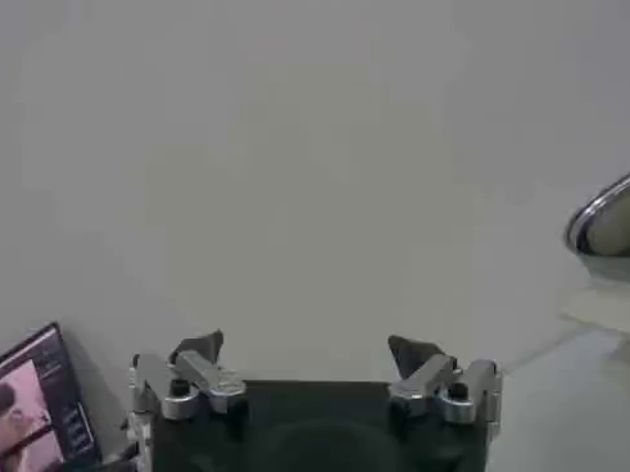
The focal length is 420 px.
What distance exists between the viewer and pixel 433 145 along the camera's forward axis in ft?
2.080

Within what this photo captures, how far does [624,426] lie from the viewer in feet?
1.533

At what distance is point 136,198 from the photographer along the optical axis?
68.7 cm

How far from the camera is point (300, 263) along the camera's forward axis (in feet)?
2.228

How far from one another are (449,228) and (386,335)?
0.634 feet

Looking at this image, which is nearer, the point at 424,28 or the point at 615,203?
the point at 615,203

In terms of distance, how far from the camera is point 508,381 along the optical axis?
64.7 centimetres

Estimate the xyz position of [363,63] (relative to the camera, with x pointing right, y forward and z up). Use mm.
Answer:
(70, 623, 252)

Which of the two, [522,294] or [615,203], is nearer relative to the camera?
[615,203]

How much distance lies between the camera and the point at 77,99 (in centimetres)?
66.7

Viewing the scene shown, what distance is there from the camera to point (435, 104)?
62.4 cm

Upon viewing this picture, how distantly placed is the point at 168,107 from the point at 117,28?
0.475ft

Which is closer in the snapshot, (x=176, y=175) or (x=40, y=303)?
(x=176, y=175)

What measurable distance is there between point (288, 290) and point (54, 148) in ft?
1.514

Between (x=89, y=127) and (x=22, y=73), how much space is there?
14.5 centimetres

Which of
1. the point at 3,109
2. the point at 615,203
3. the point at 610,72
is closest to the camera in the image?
the point at 615,203

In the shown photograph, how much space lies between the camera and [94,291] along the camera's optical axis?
0.719 m

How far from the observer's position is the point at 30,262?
0.721 metres

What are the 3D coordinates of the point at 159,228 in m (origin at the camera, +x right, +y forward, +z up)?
(-0.260, 0.692, 0.012)

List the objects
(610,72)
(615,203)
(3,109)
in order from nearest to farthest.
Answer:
(615,203) → (610,72) → (3,109)

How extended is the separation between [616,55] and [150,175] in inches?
27.31

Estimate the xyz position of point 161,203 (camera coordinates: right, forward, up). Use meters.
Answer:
(-0.255, 0.684, 0.054)

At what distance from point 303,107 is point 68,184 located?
41.9cm
